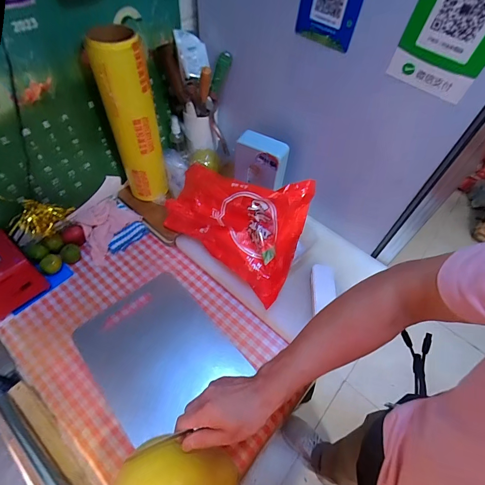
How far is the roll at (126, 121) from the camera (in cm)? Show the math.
Edge pixels: (108, 24), (159, 200)
Physical span ≈ 39.6 cm
Apparent span = √((159 − 108)² + (200 − 24)²) = 183 px
Focal length ≈ 300 px
Depth = focal length × physical span / apparent span = 300 × 39.6 / 183 = 64.9 cm
